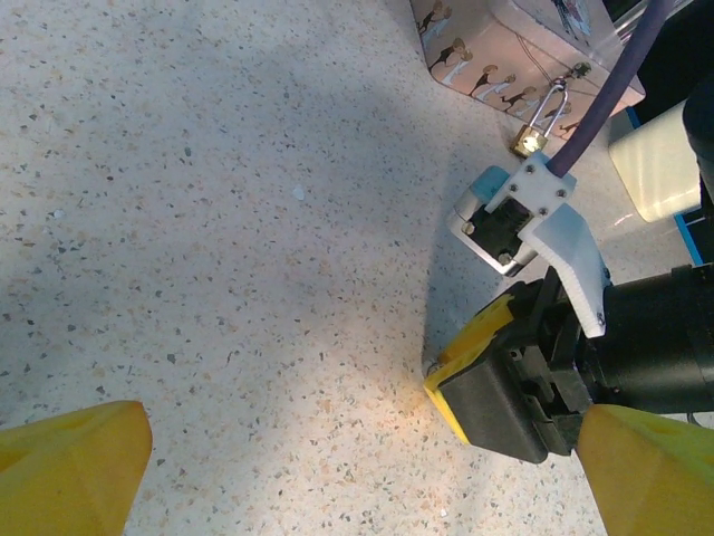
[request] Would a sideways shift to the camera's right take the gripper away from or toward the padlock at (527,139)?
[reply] toward
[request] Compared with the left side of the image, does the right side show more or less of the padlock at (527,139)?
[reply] more
